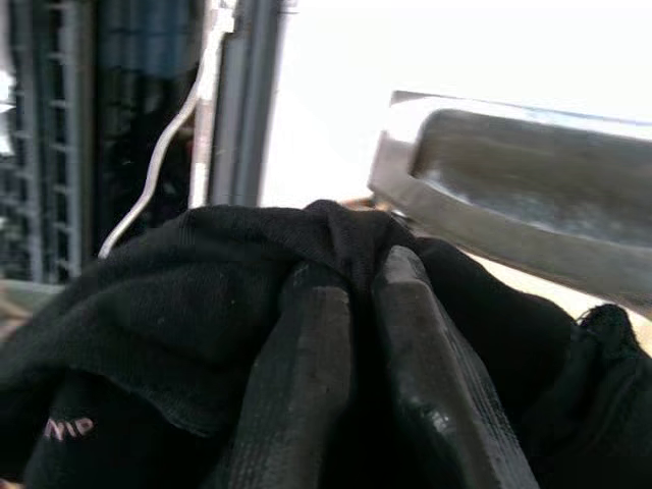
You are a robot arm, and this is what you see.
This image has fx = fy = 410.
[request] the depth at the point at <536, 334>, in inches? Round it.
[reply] 4 inches
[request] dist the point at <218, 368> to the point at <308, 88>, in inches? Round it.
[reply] 31 inches
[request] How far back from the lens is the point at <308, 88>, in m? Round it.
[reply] 0.79 metres
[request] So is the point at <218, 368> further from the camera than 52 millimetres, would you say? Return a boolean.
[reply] true
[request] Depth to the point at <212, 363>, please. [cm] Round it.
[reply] 8 centimetres
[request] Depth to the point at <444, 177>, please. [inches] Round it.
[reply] 19 inches
